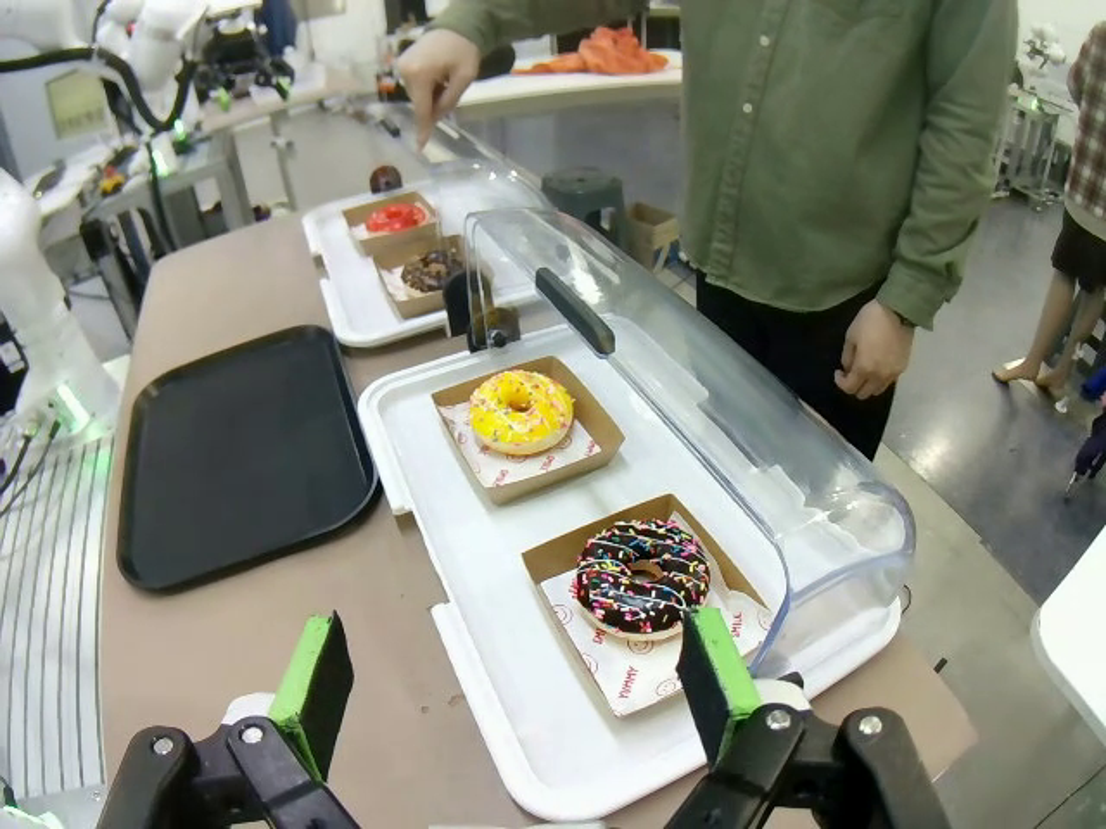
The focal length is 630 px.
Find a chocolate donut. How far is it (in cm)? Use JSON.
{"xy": [640, 608], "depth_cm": 39.9}
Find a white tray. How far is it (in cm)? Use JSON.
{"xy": [574, 760], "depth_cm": 35.5}
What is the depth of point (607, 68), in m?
1.67
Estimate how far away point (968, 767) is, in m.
0.86
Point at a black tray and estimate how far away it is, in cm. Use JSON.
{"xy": [247, 461], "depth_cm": 56.8}
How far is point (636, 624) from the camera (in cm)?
39.7
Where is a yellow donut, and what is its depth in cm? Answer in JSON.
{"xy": [521, 410], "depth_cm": 56.9}
